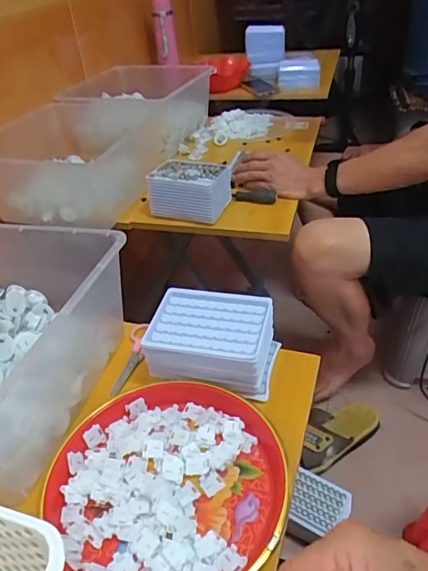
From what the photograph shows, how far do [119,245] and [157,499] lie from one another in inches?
10.77

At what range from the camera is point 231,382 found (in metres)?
0.50

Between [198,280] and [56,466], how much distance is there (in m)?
0.95

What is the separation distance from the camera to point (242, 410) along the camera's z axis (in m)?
0.48

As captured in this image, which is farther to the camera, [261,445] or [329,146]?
[329,146]

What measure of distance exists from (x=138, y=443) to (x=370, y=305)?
549 millimetres

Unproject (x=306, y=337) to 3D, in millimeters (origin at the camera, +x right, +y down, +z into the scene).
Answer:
(248, 141, 1239)

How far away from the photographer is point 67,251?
0.58 metres

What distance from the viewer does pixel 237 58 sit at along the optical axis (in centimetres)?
129.0

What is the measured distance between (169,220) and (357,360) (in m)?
0.55

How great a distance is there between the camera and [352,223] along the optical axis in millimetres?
774

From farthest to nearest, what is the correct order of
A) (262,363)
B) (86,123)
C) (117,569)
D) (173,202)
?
1. (86,123)
2. (173,202)
3. (262,363)
4. (117,569)

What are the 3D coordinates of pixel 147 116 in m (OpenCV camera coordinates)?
(-0.138, -0.352, 0.961)

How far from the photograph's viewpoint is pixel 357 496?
88.8cm

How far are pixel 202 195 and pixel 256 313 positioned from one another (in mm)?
324

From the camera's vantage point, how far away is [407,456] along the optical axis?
959 millimetres

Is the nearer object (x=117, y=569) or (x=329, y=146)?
(x=117, y=569)

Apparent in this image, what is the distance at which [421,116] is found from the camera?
1760 millimetres

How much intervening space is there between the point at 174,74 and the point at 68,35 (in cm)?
25.5

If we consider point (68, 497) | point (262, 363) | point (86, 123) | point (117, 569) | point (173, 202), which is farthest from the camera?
point (86, 123)

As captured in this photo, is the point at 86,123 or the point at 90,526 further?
the point at 86,123

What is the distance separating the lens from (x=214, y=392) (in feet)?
1.62

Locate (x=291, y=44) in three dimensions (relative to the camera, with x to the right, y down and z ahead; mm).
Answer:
(232, -721, 1380)
